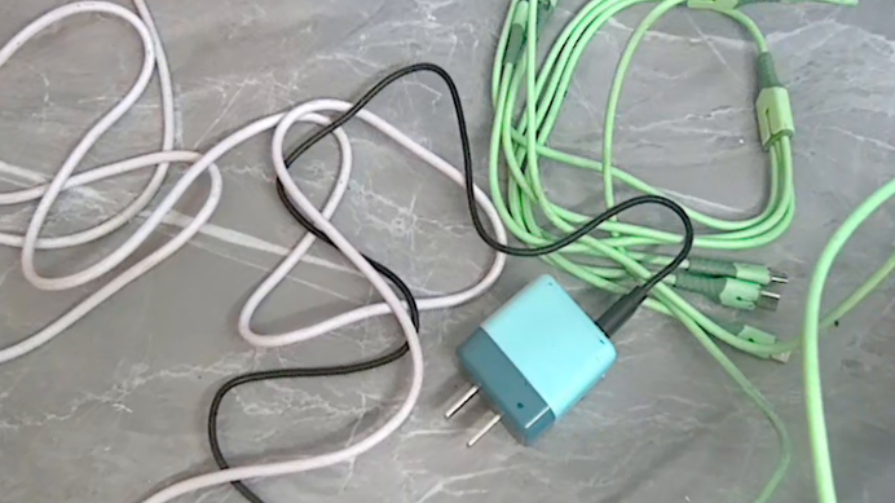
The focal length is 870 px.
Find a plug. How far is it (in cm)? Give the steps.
Position in the image: (539, 354)
Opposite edges: (480, 325), (564, 414)
Apparent size = √((564 − 480)² + (414 − 325)²) = 122 px
Actual size ≈ 4.2 cm
Depth = focal length × actual size ÷ apparent size = 870 × 4.2 ÷ 122 = 30.0 cm
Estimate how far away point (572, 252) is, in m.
0.346
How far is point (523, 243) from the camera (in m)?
0.347
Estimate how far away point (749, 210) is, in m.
0.359
